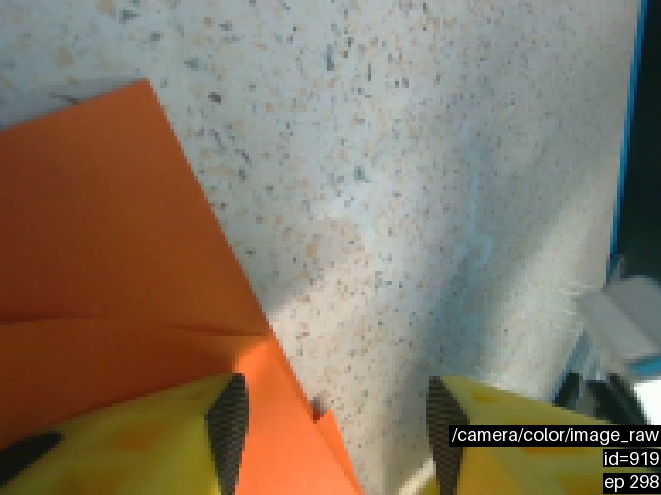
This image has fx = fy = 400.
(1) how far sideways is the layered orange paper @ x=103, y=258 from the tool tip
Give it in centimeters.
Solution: Left: 4.1 centimeters
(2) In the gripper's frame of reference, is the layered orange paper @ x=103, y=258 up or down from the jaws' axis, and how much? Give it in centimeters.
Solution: Up: 3.9 centimeters
